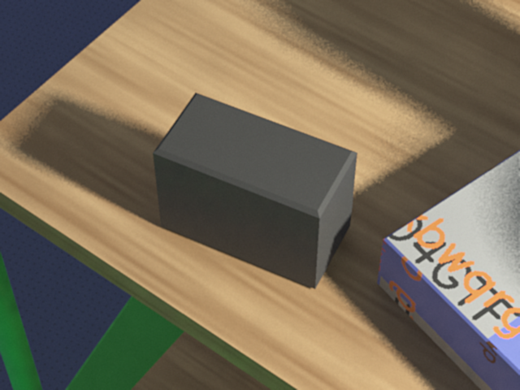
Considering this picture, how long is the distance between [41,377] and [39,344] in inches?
2.08

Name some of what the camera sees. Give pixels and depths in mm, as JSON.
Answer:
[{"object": "block", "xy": [255, 188], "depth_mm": 379}]

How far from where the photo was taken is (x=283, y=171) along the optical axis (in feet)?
1.257

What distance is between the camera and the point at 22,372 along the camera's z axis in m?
0.554

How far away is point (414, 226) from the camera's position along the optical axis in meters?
0.389

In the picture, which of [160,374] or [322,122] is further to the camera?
[160,374]

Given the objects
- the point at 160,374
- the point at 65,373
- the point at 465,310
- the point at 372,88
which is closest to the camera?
the point at 465,310

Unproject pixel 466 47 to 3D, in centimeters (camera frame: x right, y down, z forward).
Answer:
(8.1, -5.8, 47.5)

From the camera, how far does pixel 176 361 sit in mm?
696

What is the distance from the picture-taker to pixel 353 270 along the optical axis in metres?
0.412

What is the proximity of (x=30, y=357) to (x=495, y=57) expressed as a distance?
24.7cm

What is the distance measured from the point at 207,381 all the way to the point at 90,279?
3.570 ft

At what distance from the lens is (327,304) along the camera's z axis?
40.4 centimetres

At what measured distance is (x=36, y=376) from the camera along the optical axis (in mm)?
567

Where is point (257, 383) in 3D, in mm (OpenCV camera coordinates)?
(-2, 107, 687)

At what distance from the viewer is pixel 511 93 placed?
460mm

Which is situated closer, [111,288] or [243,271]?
[243,271]

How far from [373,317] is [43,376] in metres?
1.319
